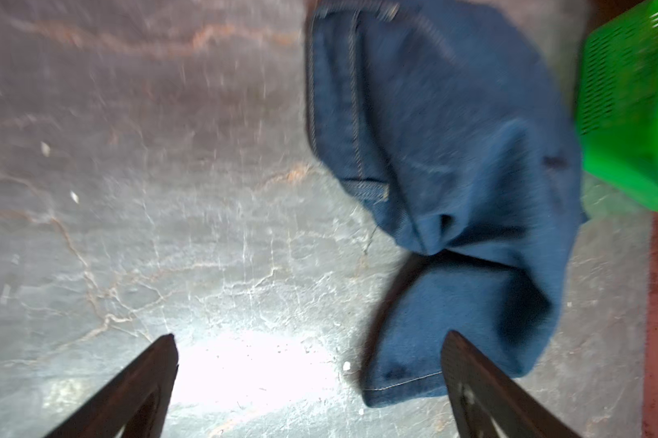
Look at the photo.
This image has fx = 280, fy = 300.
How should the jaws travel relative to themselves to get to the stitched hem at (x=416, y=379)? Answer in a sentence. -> The TCP reaches the stitched hem at (x=416, y=379) after a tool-frame translation of 0.100 m to the right, 0.168 m down and 0.089 m forward.
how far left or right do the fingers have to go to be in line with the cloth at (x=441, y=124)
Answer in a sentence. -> The sideways correction needed to align the end effector with the cloth at (x=441, y=124) is 0.087 m to the right.
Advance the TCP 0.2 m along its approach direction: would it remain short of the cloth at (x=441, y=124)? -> no
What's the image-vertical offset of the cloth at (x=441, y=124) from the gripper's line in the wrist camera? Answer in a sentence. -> According to the wrist camera, the cloth at (x=441, y=124) sits relative to the claw's center line at 0.044 m up.
